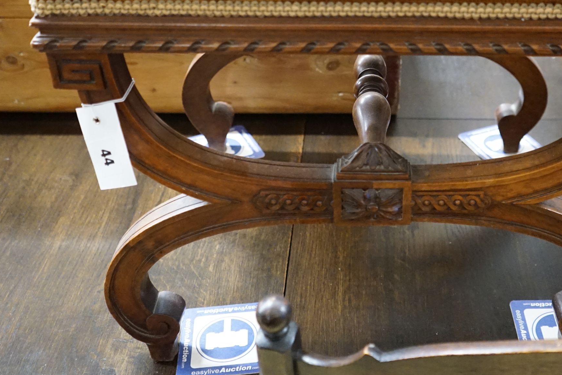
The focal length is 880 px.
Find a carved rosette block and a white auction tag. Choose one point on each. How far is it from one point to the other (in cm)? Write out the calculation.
Carved rosette block: pixel (371, 187), depth ~ 80.3 cm
White auction tag: pixel (106, 144), depth ~ 76.0 cm
Offset in the image plane ~ 23.1 cm
Depth offset = 80.3 - 76.0 = 4.3 cm
Total distance = sqrt(offset in the image plane**2 + depth offset**2) = sqrt(23.1**2 + 4.3**2) = 23.5 cm
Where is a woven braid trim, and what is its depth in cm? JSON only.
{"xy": [370, 11], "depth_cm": 68.7}
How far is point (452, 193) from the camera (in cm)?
81.4
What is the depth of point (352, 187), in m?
0.805
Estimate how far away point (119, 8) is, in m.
0.690
